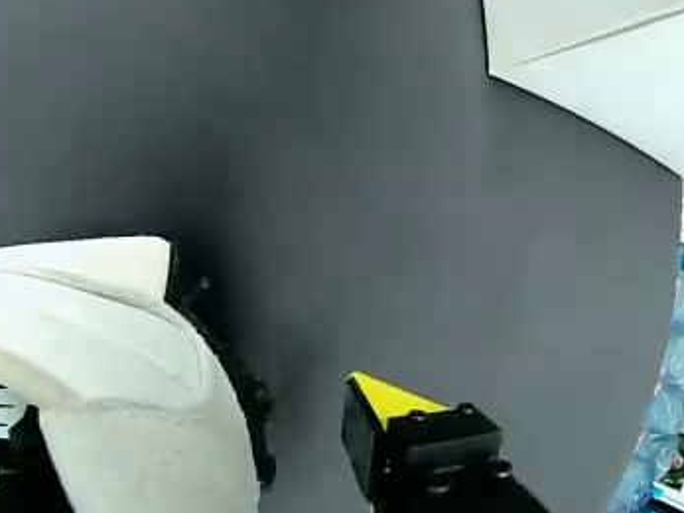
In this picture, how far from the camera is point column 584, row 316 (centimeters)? 23.6 cm or so.
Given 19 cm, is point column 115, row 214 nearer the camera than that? Yes.
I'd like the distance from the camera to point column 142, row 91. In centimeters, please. It's roughly 12.4 cm from the lens.
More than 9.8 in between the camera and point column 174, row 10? No.
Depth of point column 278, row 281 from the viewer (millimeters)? About 151 mm.
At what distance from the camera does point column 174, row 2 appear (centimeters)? Estimated at 12.4 cm.
